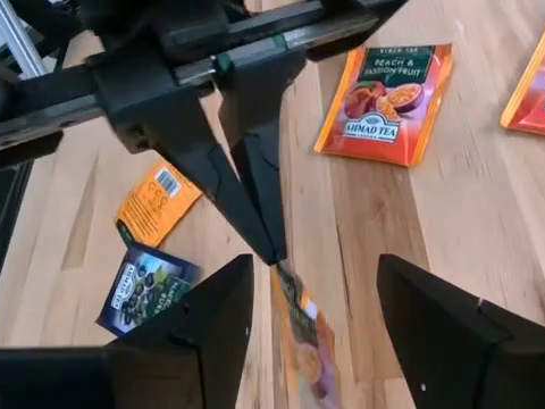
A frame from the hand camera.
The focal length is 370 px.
**Question:** Is the spot at pixel (249, 269) at less than 4 cm from the camera? True or false?
**Answer:** false

**Question:** I need to know if the spot at pixel (276, 153) is closer than 20 cm to the camera. True or false?
**Answer:** true

**Question:** closest to cam between the spot at pixel (516, 99) and the spot at pixel (273, 53)?
**Answer:** the spot at pixel (273, 53)

**Question:** does the spot at pixel (89, 206) sit further than 20 cm away from the lens
True or false?
**Answer:** true

